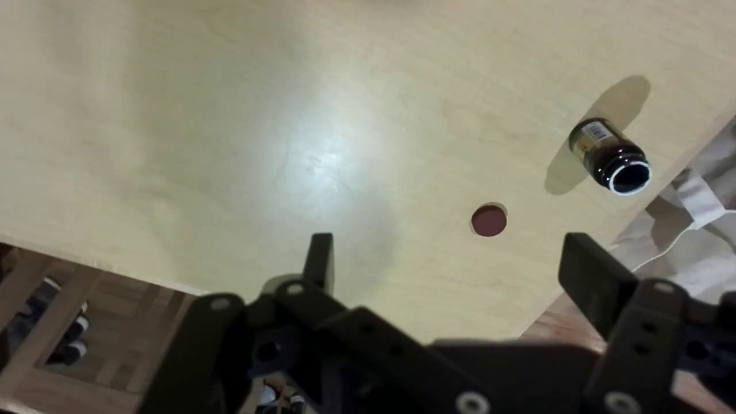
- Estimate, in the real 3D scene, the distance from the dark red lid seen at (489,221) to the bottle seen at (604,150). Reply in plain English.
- Around 15.1 cm.
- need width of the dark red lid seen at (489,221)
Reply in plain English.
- 4.3 cm, roughly.
